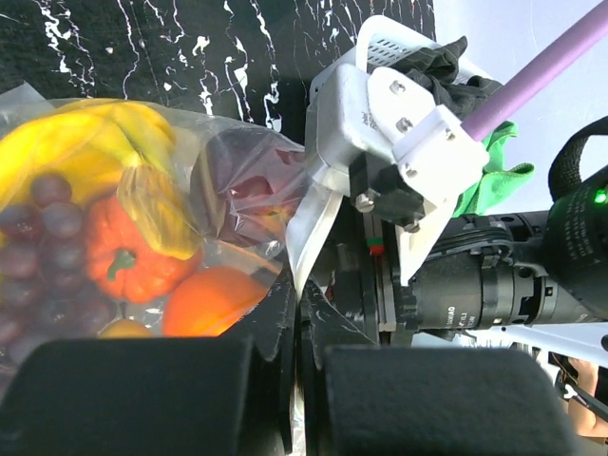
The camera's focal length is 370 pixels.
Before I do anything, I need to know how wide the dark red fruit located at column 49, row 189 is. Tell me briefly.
About 2.2 centimeters.
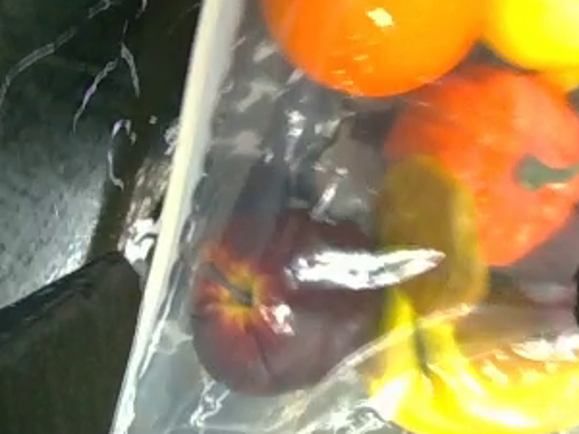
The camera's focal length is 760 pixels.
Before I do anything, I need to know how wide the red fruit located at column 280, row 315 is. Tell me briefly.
About 6.0 centimeters.
